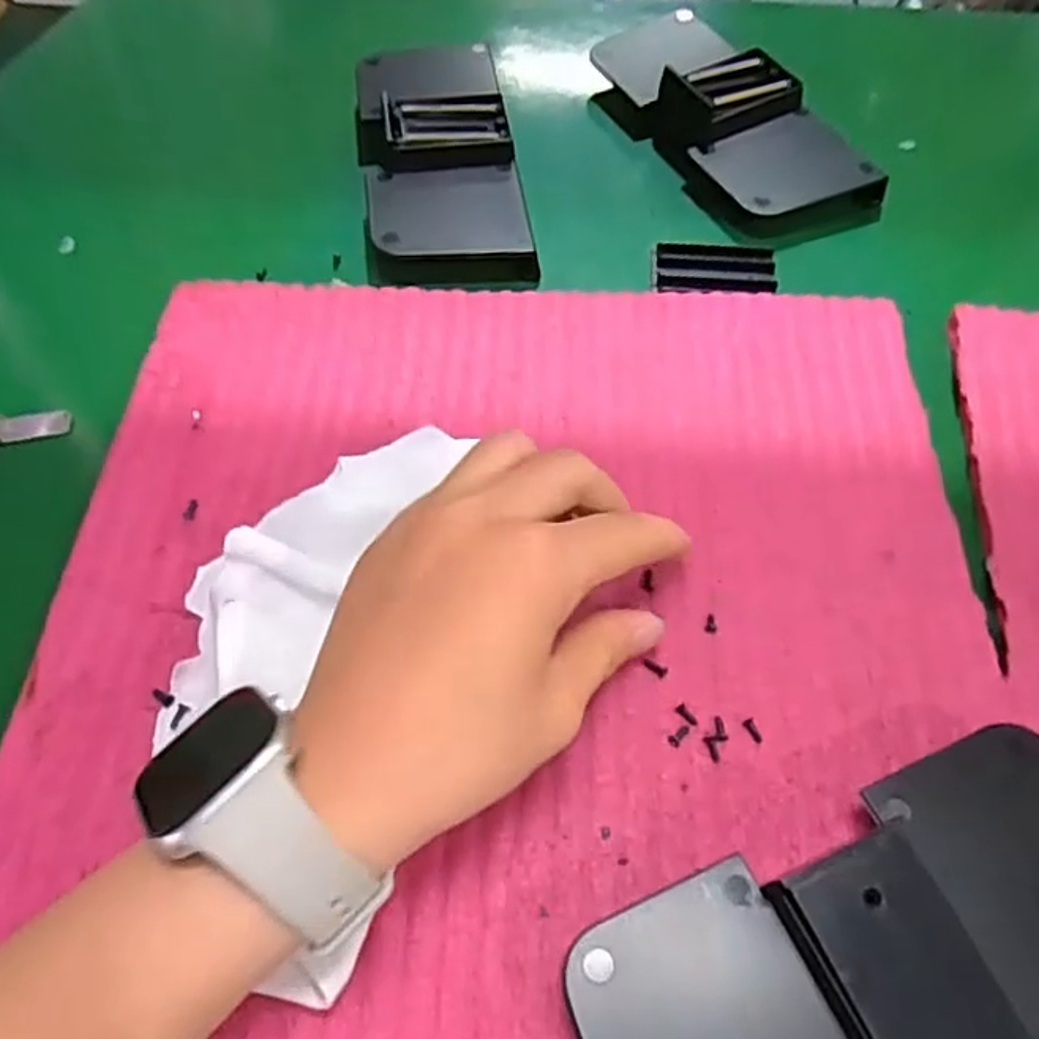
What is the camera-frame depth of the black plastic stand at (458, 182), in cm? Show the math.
Edges: (447, 46), (447, 288)
Actual size parallel to the image plane: about 11.5 cm
Size in pixels = 288 - 46 = 242 px
Focal length: about 880 px
Depth = focal length * actual size / size in pixels = 880 * 11.5 / 242 = 41.8 cm
